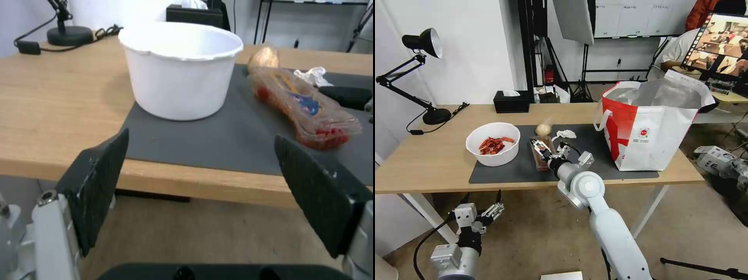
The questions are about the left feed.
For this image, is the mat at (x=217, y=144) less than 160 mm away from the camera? No.
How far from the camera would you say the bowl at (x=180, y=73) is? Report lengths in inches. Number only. 11.1
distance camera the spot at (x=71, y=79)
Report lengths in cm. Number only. 44.5
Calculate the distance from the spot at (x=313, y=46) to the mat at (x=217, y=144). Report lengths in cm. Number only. 332.3
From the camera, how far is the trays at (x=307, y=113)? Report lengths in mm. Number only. 300
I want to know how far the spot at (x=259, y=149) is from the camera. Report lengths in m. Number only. 0.291
